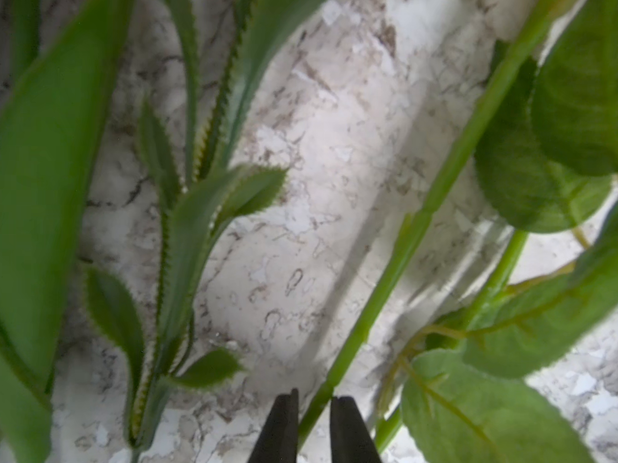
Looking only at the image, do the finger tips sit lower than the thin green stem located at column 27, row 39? yes
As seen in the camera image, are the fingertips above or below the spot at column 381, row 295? below
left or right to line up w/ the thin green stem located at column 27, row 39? left
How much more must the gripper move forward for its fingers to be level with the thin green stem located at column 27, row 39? 26 millimetres
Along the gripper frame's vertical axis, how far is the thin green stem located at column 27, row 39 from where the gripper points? up 94 millimetres
